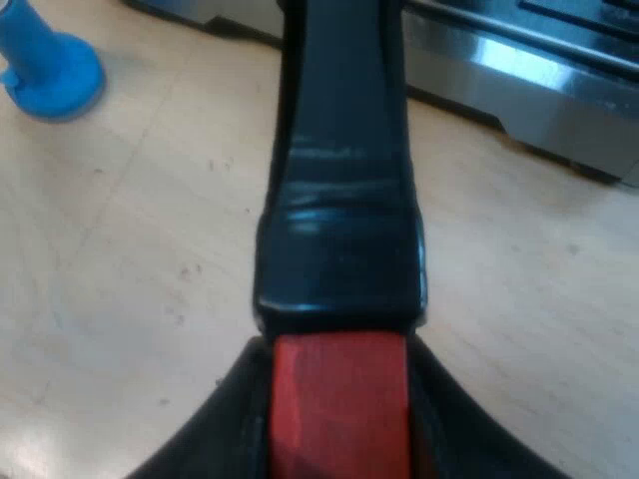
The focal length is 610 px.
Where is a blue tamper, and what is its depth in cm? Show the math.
Location: (45, 66)
Endpoints: (14, 102), (63, 33)
Size in the image = sqrt((63 - 14)^2 + (102 - 33)^2) = 85 px
Physical size ≈ 4.7 cm
Depth = focal length * physical size / size in the image = 610 * 4.7 / 85 = 33.7 cm
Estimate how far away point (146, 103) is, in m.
0.346
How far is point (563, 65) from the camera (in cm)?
26.2
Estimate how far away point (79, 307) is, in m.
0.307
